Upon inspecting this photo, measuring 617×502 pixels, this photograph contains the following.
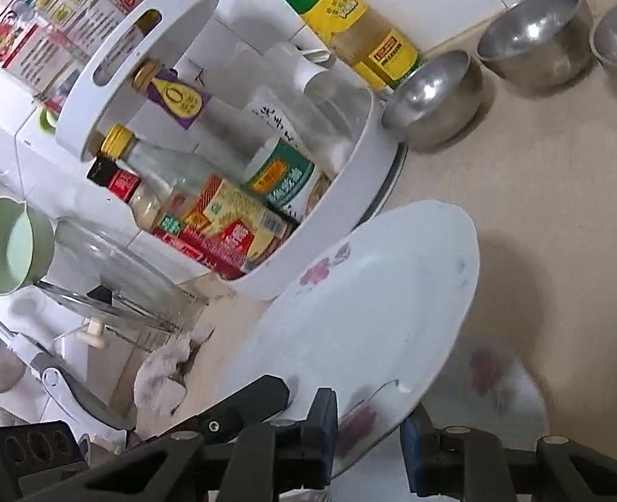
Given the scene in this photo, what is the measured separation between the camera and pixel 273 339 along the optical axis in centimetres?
24.1

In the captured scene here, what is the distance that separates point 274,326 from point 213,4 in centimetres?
41.7

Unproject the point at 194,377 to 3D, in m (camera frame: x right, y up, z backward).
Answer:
(-0.168, -0.179, -0.625)

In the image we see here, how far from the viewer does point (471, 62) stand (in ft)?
1.205

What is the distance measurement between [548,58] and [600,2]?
138mm

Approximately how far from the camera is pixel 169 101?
394 millimetres

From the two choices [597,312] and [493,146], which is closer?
[597,312]

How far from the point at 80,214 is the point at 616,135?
70.8 centimetres

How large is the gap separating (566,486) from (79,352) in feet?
2.707

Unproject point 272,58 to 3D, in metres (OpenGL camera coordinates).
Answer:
(-0.052, 0.258, -0.570)

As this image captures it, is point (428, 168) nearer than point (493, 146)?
No

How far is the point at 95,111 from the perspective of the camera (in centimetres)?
38.4

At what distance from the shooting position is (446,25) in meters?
0.464

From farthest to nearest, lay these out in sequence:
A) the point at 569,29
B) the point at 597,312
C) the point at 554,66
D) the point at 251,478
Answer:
the point at 554,66, the point at 569,29, the point at 597,312, the point at 251,478

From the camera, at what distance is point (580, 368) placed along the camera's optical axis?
19.4 centimetres

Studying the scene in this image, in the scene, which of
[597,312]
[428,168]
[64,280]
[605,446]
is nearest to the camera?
[605,446]

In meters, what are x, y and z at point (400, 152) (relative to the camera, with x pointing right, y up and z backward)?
(0.097, 0.107, -0.477)

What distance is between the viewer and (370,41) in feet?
1.461

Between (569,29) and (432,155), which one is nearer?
(569,29)

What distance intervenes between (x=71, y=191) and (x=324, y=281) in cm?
54.6

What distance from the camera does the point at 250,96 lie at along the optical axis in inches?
18.63

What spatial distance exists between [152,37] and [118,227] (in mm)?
365

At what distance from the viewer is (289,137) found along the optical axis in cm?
49.3
